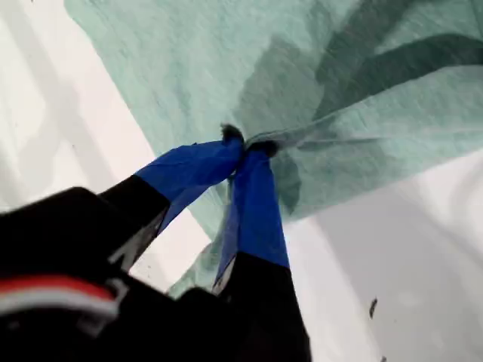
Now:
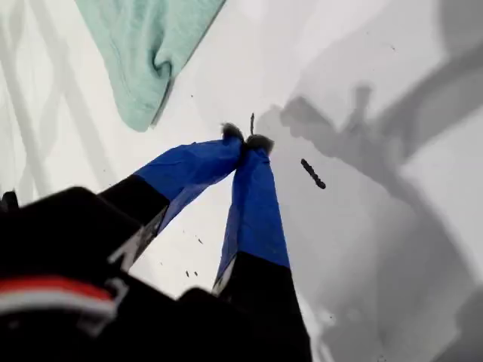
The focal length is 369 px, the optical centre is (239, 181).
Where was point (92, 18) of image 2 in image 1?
[165, 127]
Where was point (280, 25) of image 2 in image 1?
[433, 253]
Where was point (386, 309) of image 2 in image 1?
out of view
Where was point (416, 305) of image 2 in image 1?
out of view
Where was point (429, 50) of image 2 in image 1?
out of view
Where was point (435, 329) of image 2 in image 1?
out of view
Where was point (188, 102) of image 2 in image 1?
[298, 257]
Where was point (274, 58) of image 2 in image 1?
[419, 273]
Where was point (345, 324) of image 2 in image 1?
out of view
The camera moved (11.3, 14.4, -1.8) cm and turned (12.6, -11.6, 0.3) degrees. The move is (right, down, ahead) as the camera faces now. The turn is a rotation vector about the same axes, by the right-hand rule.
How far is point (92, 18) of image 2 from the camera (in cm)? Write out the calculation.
In image 1: (165, 127)
Lens distortion: small
Without the rotation = (165, 127) rotated by (-12.6, 11.6, -0.3) degrees = (241, 209)
Parallax in y = 209 - 18 = 191 px
Pixels from centre = 209 - 181 = 28 px
Depth = (focal length * move down - pixels from centre * move ahead) / parallax = (369 * 14.4 - 28 * (-1.8)) / 191 = (5313.6 - (-50.4)) / 191 = 5364 / 191 = 28.1 cm
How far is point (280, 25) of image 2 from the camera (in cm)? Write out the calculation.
In image 1: (433, 253)
Lens distortion: small
Without the rotation = (433, 253) rotated by (-12.6, 11.6, -0.3) degrees = (564, 360)
Parallax in y = 360 - 25 = 335 px
Pixels from centre = 360 - 181 = 179 px
Depth = (focal length * move down - pixels from centre * move ahead) / parallax = (369 * 14.4 - 179 * (-1.8)) / 335 = (5313.6 - (-322.2)) / 335 = 5635.8 / 335 = 16.8 cm
